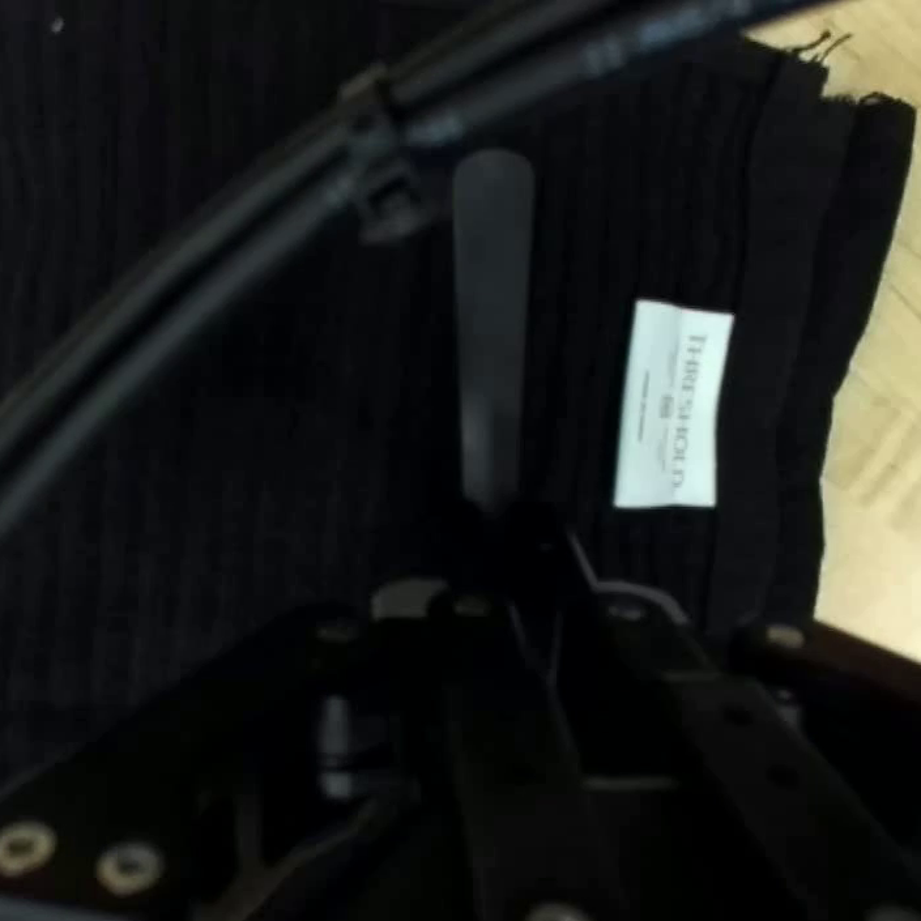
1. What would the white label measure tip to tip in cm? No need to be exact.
roughly 4 centimetres
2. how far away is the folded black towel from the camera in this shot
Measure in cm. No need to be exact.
roughly 18 centimetres
